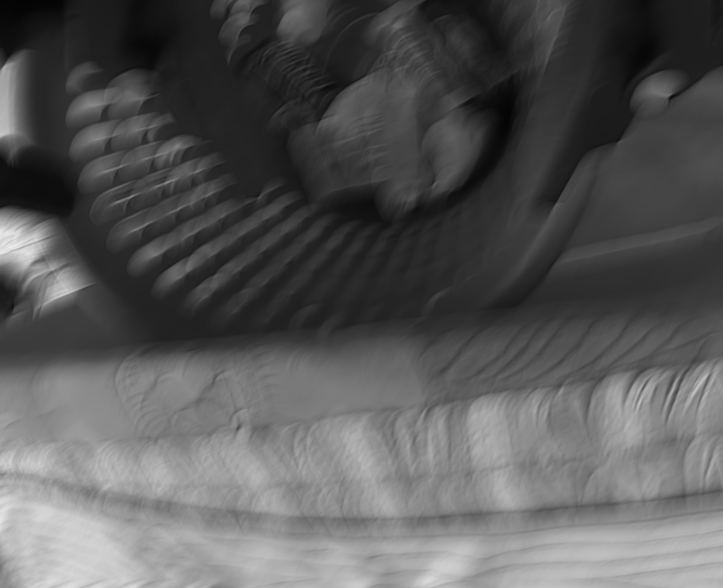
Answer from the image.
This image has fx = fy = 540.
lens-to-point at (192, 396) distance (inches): 6.6
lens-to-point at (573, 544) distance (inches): 5.5
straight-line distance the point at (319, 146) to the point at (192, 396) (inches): 10.5
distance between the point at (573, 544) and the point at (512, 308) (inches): 3.2
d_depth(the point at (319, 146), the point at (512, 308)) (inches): 8.3
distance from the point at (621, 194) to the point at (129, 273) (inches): 13.7
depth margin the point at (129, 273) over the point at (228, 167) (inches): 5.6
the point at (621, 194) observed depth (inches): 15.1
